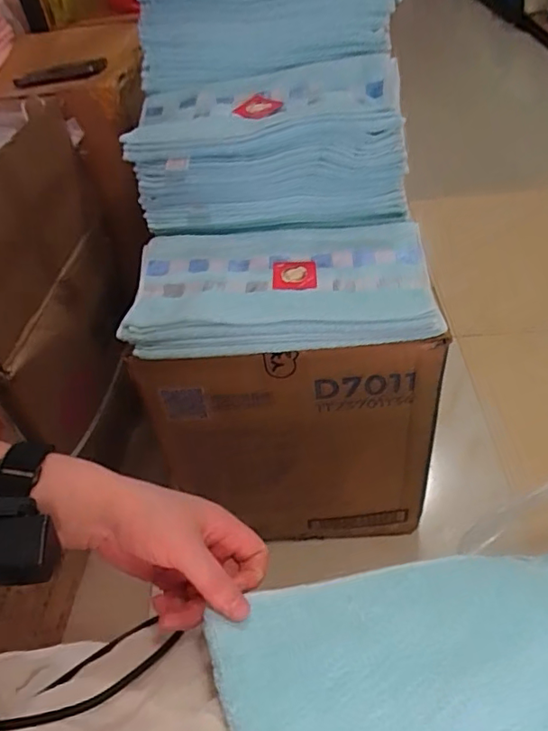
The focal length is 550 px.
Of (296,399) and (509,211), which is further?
(509,211)

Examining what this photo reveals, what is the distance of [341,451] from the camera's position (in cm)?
72.4

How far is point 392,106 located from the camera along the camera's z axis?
0.617m

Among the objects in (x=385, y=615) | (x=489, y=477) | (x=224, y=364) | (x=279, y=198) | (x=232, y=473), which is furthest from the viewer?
(x=489, y=477)

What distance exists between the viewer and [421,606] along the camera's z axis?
349 millimetres

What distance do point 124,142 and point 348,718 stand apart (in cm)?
62.2

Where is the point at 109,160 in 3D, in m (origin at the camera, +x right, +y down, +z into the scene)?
(-0.280, -0.349, 0.926)

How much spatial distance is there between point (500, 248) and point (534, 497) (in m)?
0.865

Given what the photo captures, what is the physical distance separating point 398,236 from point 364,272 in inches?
2.73

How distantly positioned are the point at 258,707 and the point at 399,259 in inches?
18.57

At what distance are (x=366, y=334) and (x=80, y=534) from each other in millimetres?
345

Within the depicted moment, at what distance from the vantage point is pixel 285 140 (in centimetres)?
63.9

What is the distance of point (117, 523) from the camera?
1.125 ft

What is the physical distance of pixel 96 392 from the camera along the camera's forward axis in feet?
2.587

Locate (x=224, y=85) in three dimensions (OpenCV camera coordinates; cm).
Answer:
(-6.9, -39.3, 75.8)

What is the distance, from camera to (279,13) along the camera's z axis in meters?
0.710

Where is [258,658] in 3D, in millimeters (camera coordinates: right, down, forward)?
(-9, 171, 323)

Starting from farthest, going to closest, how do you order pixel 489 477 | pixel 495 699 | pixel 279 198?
pixel 489 477 → pixel 279 198 → pixel 495 699

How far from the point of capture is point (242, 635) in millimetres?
334

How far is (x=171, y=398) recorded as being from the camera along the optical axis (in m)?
0.661

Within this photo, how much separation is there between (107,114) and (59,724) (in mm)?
825

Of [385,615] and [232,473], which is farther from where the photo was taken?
[232,473]

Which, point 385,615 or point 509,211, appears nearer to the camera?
point 385,615
